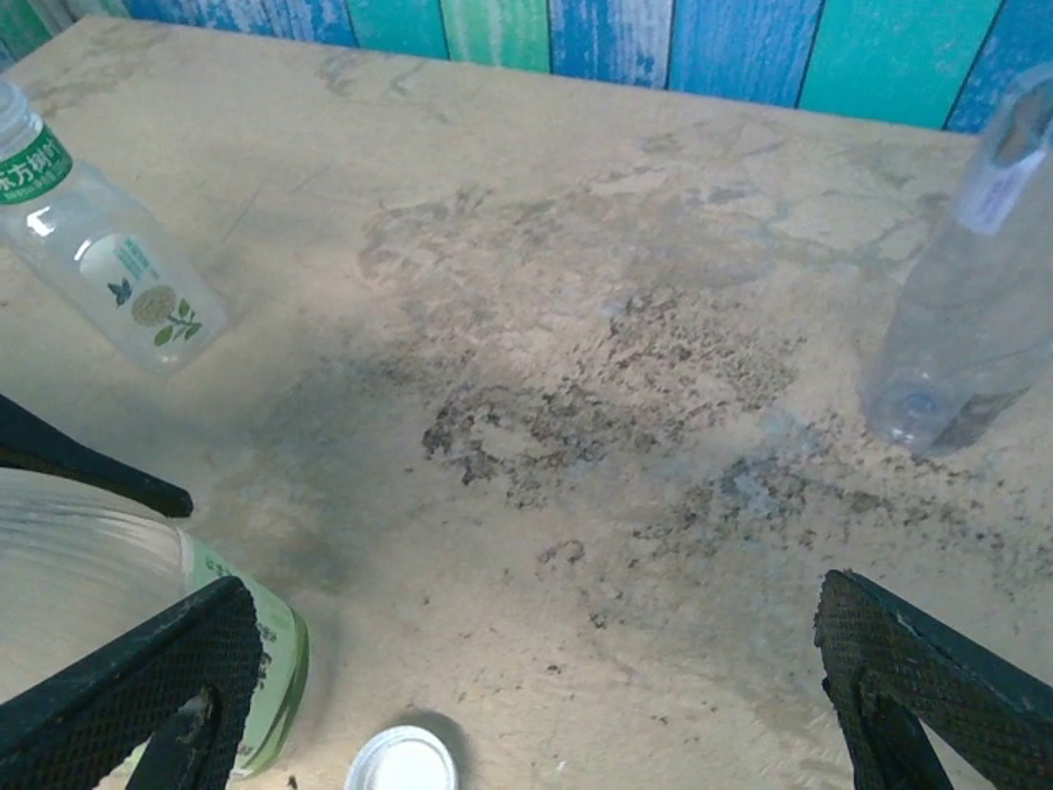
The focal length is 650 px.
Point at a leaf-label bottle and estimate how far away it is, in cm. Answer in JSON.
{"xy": [107, 247], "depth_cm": 30.3}
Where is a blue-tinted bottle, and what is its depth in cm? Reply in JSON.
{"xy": [963, 280], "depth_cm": 21.7}
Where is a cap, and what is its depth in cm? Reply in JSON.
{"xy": [403, 762], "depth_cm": 24.0}
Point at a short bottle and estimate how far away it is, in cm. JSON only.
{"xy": [99, 611], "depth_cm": 15.2}
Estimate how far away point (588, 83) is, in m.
0.484
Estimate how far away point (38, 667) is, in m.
0.140
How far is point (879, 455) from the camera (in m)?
0.293
